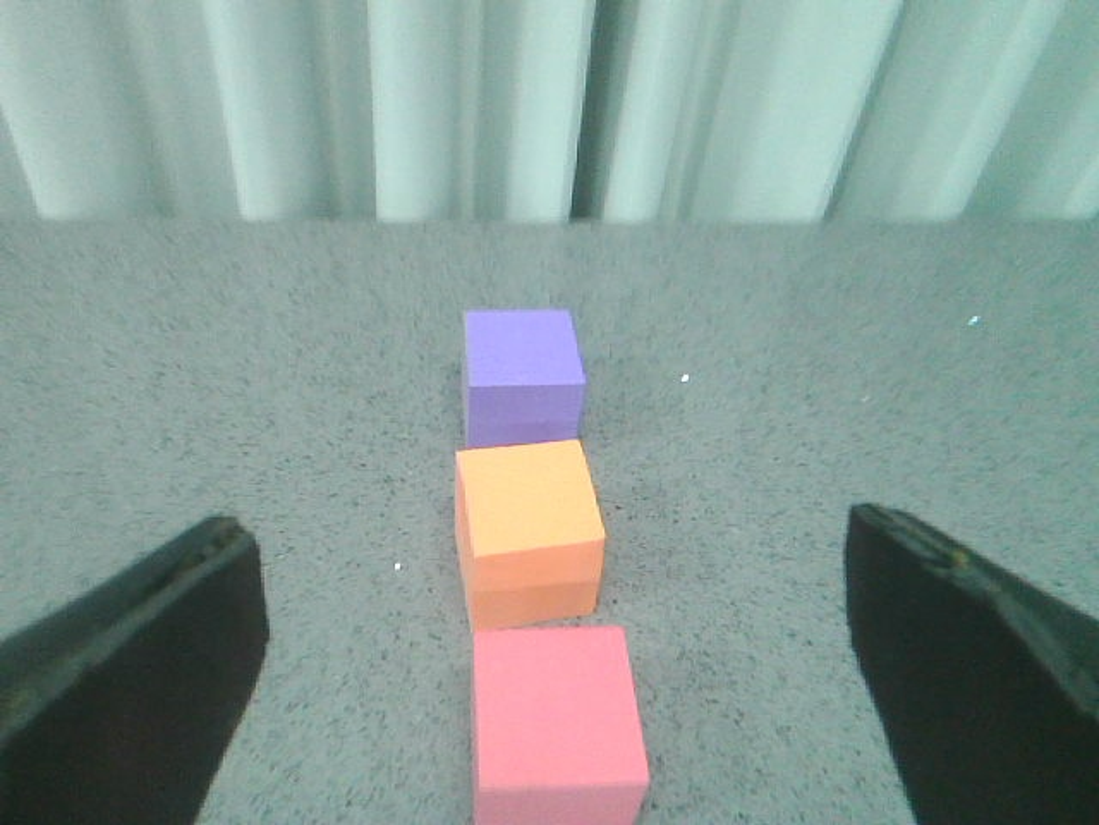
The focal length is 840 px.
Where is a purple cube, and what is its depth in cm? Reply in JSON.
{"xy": [524, 378], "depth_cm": 43.1}
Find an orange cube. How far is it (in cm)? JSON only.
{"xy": [528, 523], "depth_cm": 36.1}
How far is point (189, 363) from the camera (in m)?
0.50
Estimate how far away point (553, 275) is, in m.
0.59
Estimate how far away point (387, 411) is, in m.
0.49
